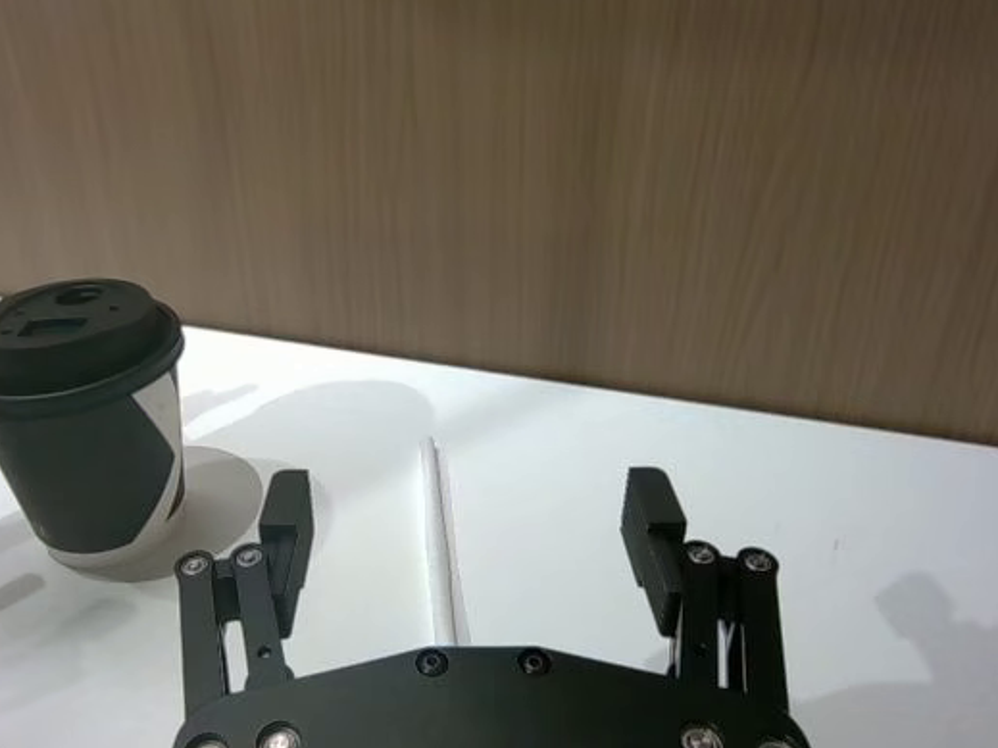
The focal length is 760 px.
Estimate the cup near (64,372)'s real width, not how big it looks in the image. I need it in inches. Maybe 3.0 in.
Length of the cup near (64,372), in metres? It measures roughly 0.117 m.
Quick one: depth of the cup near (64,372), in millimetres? 271 mm from the camera.
